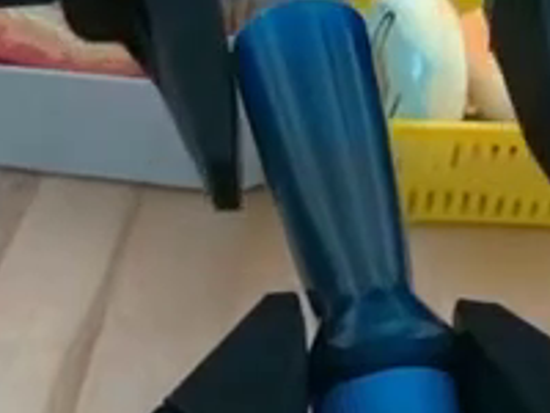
[request] Tell me the distance between the camera and point [100, 210].
(A) 18.3 cm
(B) 37.7 cm
[reply] B
[request] Point [254, 359] is how far from the camera?
(A) 1.8 cm
(B) 3.9 cm
(C) 18.8 cm
(D) 8.6 cm
[reply] D
[request] please estimate depth for point [116, 67]
(A) 36.9 cm
(B) 61.9 cm
(C) 173.6 cm
(D) 103.6 cm
[reply] A
